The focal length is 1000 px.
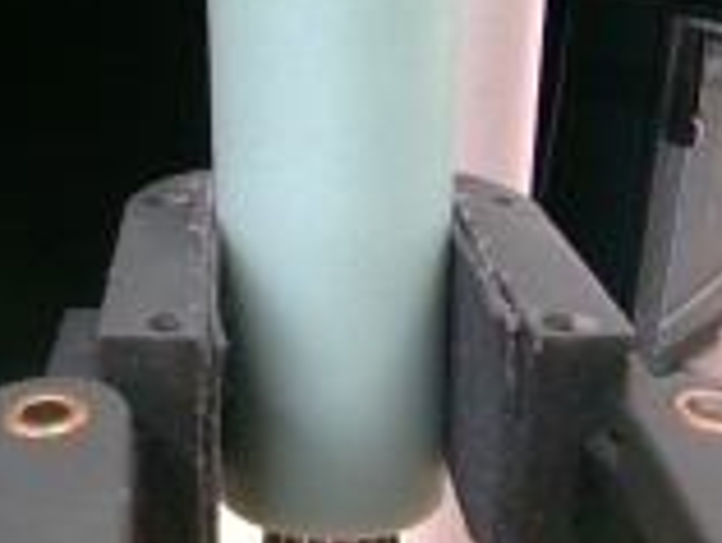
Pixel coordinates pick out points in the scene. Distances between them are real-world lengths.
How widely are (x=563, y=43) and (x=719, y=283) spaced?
2.419 ft

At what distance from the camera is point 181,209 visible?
0.318 feet

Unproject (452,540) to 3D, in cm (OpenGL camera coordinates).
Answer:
(1.7, -5.1, -19.7)

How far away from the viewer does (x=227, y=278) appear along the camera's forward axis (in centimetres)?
9.4

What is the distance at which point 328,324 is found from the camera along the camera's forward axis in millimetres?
91

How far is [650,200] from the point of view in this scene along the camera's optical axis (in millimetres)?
1553

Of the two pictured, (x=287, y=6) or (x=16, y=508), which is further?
(x=287, y=6)

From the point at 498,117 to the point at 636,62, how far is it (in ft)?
4.572

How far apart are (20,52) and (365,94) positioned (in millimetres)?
1191

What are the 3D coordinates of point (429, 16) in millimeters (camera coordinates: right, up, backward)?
(6, 22, -86)

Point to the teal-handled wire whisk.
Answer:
(333, 94)

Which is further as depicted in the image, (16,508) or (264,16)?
(264,16)

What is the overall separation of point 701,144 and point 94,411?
66.91 inches

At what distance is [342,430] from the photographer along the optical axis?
94 mm

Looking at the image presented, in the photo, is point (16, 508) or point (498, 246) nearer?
point (16, 508)

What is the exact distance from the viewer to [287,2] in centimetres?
8.3

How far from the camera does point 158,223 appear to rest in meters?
0.094

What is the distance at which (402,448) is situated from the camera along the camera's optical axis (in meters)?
0.096
